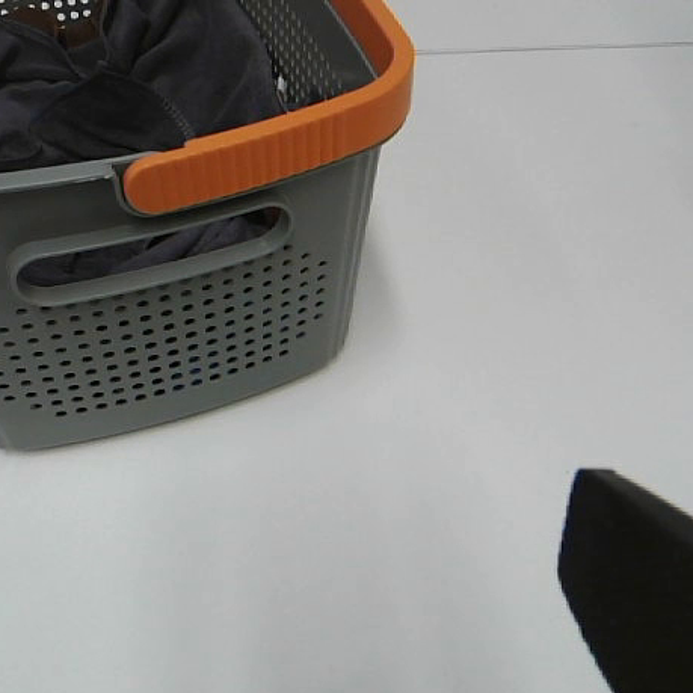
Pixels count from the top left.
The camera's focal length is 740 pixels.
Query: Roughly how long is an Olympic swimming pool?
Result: An Olympic swimming pool is 50 metres long.
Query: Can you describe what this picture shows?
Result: A grey plastic basket with an orange handle and dark fabric inside sits on a plain white surface, with part of a black object at the lower right.
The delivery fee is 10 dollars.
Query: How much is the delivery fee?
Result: The delivery fee is 10 dollars.
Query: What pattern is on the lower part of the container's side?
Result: It has rows of small round holes.
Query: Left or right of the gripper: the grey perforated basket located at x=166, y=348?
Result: Left
